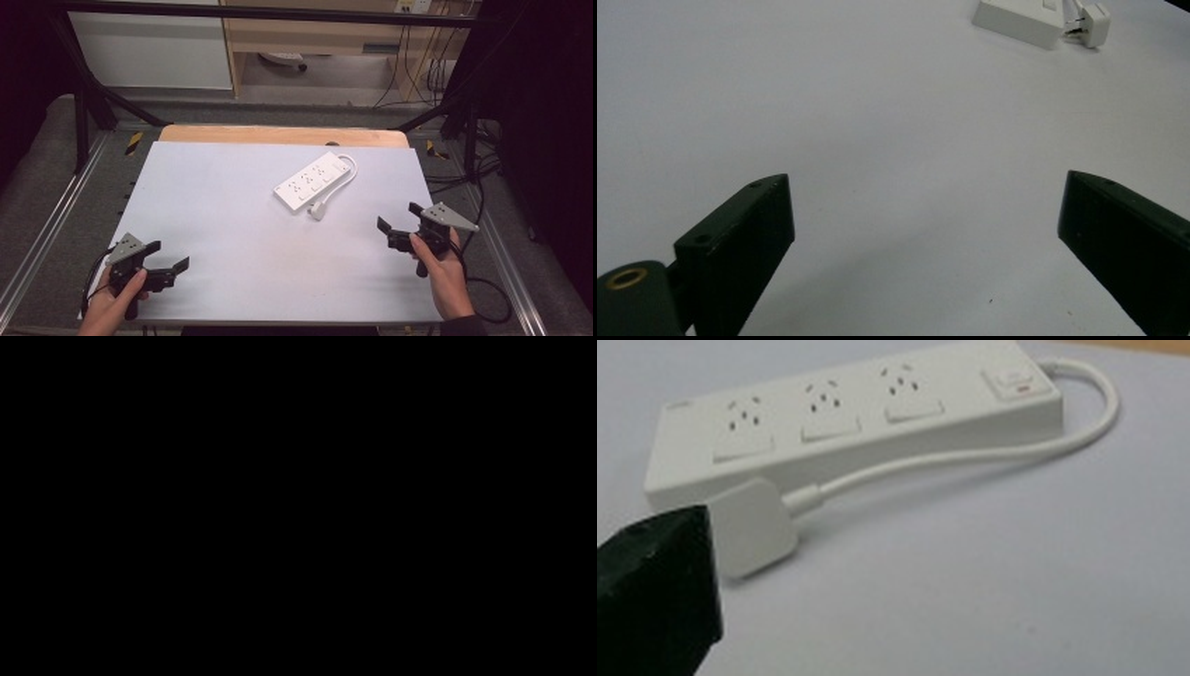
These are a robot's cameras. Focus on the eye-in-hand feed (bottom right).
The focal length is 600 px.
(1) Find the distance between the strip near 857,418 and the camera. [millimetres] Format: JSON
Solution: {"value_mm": 311}
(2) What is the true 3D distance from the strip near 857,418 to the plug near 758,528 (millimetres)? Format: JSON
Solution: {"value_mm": 83}
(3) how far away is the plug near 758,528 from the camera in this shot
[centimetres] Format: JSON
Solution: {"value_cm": 26.2}
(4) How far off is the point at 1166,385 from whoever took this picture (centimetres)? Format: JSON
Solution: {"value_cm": 33.9}
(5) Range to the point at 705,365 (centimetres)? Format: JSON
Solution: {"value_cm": 44.8}
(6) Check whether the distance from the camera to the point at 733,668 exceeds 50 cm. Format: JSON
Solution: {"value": false}
